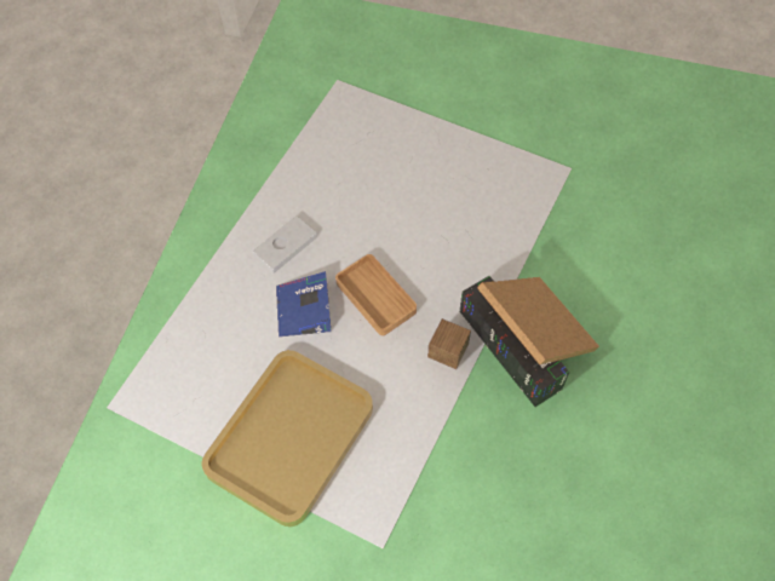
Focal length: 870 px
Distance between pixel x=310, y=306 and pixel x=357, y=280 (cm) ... 6.6
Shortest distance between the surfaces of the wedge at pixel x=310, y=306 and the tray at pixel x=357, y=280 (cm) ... 1.0
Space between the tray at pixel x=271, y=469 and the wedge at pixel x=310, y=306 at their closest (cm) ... 2.5
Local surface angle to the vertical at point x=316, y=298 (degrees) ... 70
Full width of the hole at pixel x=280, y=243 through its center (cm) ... 1.7
